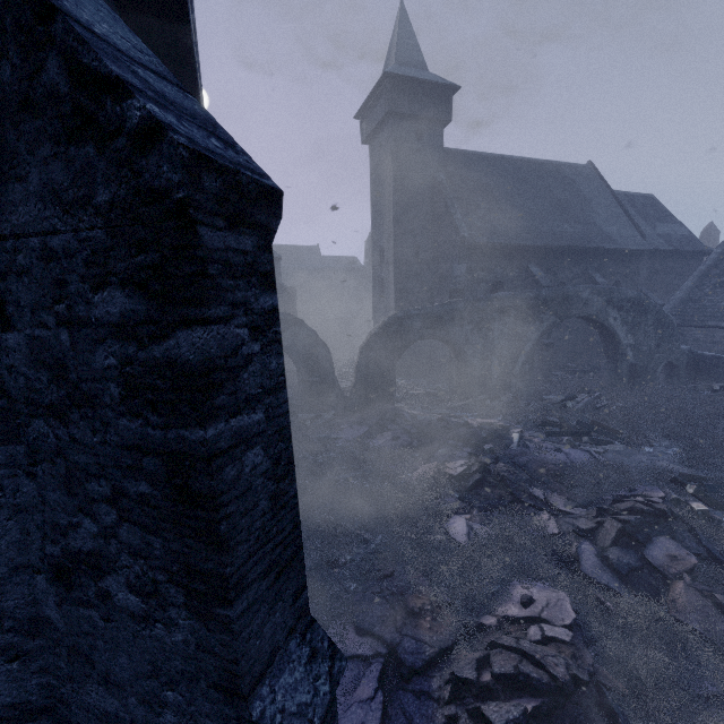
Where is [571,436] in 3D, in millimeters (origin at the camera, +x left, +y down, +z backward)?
(-6331, 2236, -10922)

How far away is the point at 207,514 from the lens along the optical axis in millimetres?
1649

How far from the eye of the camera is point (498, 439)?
9.95m

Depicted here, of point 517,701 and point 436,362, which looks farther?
point 436,362

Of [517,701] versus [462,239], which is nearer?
[517,701]

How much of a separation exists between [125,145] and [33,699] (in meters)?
3.36

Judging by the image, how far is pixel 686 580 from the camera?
509 cm

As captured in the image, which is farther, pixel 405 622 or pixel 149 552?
pixel 405 622

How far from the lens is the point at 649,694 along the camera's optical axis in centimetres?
371

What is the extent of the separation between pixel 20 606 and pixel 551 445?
11.6 m

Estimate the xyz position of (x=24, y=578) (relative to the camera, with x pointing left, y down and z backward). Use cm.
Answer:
(206, 132, -221)

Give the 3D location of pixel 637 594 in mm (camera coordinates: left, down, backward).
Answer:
(-3855, 3254, -5066)

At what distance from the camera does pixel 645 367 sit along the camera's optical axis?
16.7m

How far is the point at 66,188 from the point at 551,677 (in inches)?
208

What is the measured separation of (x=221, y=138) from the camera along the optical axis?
5.91 ft

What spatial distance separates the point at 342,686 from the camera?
3959mm

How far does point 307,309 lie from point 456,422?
30465mm

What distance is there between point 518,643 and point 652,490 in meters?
5.40

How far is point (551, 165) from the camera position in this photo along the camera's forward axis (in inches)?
928

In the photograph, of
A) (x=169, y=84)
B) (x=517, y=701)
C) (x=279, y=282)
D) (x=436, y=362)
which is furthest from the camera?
(x=279, y=282)

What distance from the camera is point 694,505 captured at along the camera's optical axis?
22.6ft

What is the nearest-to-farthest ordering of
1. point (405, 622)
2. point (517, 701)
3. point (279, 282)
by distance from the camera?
1. point (517, 701)
2. point (405, 622)
3. point (279, 282)

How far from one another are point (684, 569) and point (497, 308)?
10455 millimetres
